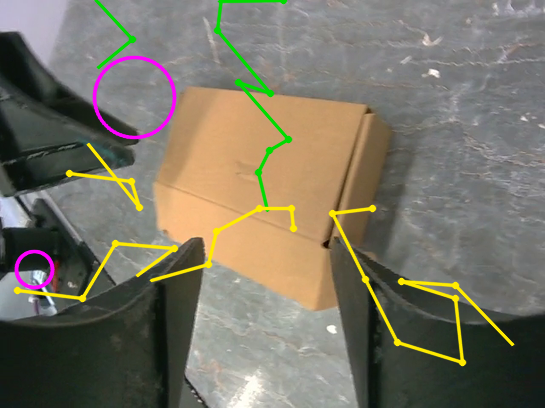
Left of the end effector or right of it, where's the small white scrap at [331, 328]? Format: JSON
{"estimate": "right"}
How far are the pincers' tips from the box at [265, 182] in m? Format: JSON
{"estimate_m": 0.093}
